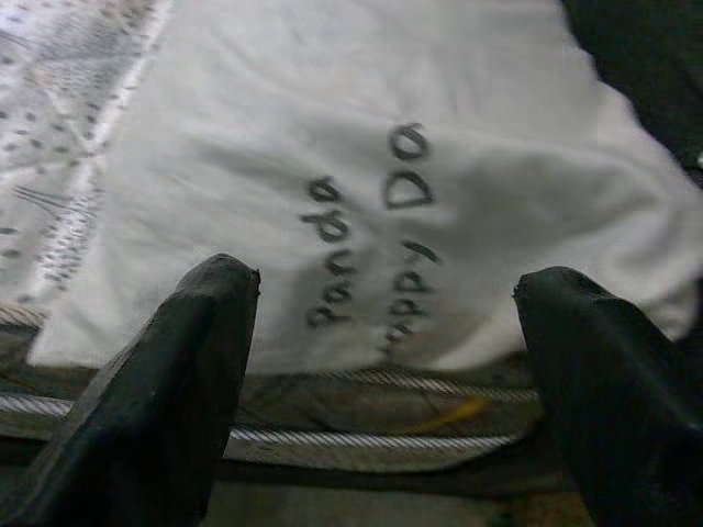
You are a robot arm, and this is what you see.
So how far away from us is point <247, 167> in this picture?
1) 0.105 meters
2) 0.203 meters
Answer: 2
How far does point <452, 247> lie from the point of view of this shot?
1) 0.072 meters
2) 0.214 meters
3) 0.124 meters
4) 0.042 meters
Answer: 2
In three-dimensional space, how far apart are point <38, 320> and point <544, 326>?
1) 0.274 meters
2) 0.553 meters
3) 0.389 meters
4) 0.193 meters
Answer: 1
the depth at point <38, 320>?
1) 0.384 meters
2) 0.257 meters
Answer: 2
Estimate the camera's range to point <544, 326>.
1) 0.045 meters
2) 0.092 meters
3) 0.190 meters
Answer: 2
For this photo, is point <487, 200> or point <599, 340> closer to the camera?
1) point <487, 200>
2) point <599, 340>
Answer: 2
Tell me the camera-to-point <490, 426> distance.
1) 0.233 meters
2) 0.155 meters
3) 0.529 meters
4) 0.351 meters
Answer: 4
